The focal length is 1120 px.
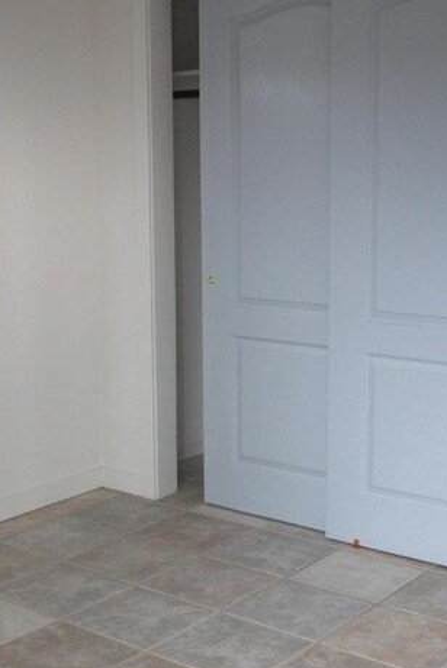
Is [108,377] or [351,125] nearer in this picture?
[351,125]

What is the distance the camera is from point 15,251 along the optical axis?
14.2 ft

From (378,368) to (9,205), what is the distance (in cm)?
153

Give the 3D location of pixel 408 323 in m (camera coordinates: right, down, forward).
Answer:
(0.62, -0.03, 3.86)

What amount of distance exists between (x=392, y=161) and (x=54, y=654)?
6.36 feet

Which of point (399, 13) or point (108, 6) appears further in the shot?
point (108, 6)

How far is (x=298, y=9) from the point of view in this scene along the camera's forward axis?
406 centimetres

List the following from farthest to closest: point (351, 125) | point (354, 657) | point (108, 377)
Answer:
point (108, 377) > point (351, 125) > point (354, 657)

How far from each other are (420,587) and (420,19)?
186 centimetres

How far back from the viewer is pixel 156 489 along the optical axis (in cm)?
468

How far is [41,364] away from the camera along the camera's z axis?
4496 millimetres

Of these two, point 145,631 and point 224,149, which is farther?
point 224,149

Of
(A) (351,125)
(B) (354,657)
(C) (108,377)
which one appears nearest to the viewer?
(B) (354,657)

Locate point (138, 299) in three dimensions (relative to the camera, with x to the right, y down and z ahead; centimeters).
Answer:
(-35, -14, 461)

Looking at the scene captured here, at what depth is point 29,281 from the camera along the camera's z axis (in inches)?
173

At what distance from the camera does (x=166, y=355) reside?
464 centimetres

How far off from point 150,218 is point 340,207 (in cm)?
89

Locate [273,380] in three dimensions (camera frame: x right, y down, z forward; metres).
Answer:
(0.19, 0.18, 4.34)

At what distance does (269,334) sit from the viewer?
431cm

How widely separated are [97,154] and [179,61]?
2.88ft

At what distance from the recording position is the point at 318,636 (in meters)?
3.37

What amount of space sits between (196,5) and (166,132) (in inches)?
39.7

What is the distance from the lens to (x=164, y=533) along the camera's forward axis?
14.0 feet
